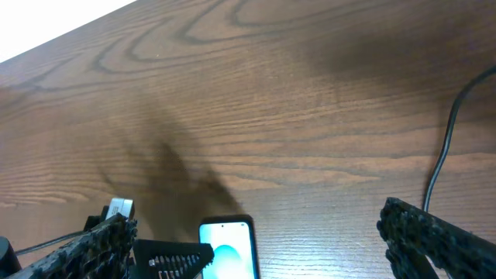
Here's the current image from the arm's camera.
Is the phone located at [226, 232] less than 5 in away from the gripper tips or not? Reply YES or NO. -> NO
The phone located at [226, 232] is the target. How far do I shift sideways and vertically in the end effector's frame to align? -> left 1.0 in; down 6.6 in
